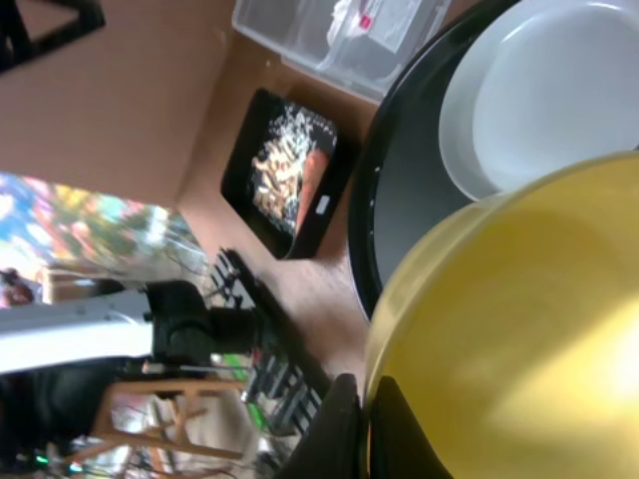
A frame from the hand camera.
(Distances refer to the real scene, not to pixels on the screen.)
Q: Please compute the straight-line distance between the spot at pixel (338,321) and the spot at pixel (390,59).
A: 12.4 in.
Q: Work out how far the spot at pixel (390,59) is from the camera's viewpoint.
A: 19.8 in.
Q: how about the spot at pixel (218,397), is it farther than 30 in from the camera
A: Yes.
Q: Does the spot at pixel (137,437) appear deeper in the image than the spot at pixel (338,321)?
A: Yes.
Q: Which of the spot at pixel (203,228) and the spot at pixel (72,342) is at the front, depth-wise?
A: The spot at pixel (72,342).
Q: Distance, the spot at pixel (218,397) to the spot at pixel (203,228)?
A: 59.7 in.
